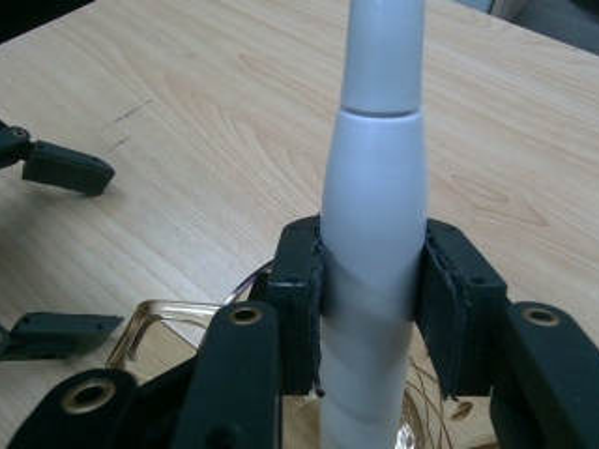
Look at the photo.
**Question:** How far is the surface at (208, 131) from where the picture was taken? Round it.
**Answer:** approx. 0.28 m

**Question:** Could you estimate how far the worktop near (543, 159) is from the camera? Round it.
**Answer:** approx. 0.25 m

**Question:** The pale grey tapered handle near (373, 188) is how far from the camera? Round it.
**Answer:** approx. 0.08 m

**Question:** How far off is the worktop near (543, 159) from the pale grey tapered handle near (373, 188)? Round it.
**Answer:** approx. 0.22 m

